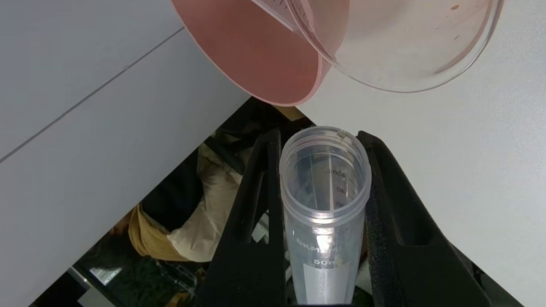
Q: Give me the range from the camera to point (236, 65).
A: 29.5cm, roughly.
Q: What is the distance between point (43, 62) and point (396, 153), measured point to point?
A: That's roughly 34.3cm.
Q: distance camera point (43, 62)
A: The camera is 31.1cm from point (43, 62).
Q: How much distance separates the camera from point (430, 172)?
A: Around 32.2cm.
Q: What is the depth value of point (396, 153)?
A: I'd say 33.9cm.
